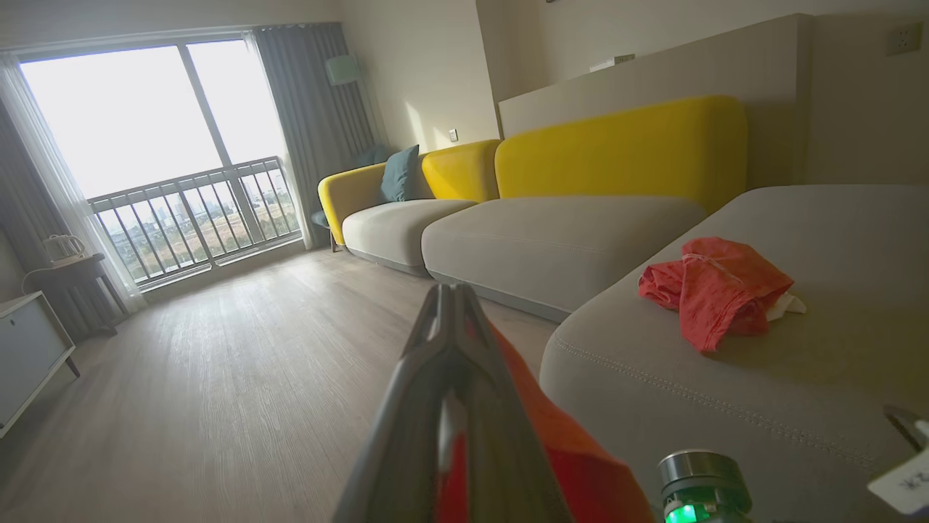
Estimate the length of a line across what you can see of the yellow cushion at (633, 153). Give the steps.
Real span ≈ 108.7 cm
Endpoints: (496, 153), (746, 153)
Span in the image = 746 − 496 = 250 px
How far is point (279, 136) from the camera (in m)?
3.069
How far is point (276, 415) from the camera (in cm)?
112.2
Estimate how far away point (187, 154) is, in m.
2.946
